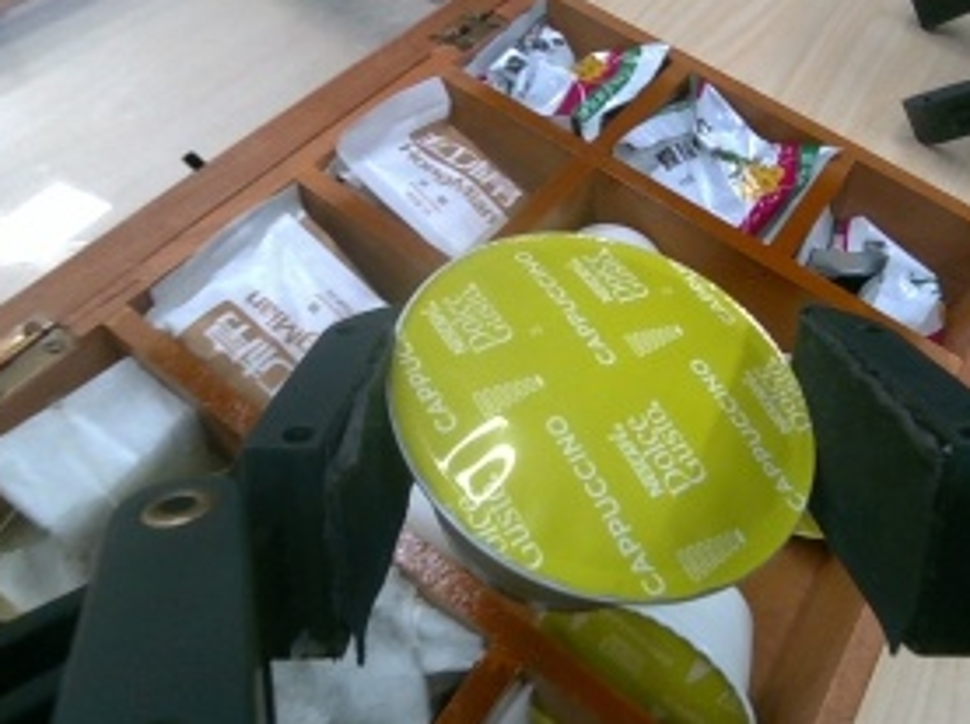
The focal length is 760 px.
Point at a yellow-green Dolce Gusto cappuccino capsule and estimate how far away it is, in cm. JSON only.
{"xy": [597, 407], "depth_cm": 9.1}
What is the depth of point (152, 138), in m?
0.281
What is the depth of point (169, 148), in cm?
28.0
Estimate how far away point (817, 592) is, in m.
0.206
